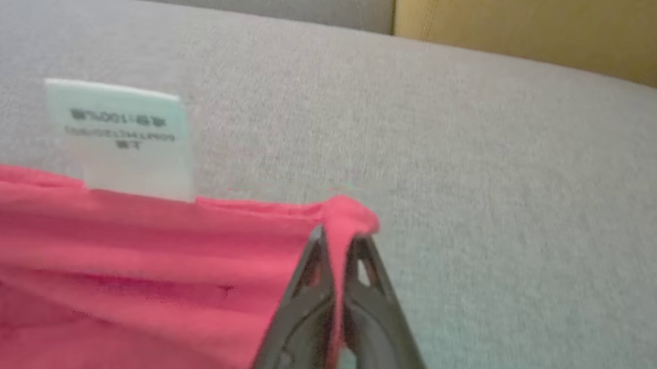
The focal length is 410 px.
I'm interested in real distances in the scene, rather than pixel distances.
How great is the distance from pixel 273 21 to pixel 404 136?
0.166 meters

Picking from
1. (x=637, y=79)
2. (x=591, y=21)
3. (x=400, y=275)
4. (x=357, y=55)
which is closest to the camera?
(x=400, y=275)

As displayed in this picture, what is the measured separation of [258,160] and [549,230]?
15.1 centimetres

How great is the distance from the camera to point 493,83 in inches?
11.51

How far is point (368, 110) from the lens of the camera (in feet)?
0.813

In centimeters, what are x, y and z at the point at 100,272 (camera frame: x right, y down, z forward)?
(-7.6, 3.0, 13.6)

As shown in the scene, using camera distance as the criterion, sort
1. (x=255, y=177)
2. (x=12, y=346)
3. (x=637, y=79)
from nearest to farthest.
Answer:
(x=12, y=346) < (x=255, y=177) < (x=637, y=79)

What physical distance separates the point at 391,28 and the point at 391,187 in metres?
0.375

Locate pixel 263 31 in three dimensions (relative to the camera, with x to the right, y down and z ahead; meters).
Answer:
(-0.049, -0.115, 0.313)

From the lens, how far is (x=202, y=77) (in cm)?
25.2

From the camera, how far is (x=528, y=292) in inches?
6.98

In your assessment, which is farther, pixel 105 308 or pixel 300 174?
pixel 300 174

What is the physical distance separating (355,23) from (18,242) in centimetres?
43.6

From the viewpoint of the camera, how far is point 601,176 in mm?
232

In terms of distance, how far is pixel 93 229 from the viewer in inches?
5.36

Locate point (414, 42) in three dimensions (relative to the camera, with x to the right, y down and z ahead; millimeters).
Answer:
(70, -115, 335)

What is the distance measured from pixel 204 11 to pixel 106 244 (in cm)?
24.8

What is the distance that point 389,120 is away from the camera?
0.243 m

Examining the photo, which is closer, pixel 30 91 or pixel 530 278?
pixel 530 278

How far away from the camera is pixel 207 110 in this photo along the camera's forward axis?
0.757 feet

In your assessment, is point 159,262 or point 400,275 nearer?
point 159,262

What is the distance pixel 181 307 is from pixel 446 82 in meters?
0.226

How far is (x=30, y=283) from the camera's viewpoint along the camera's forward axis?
0.138 m
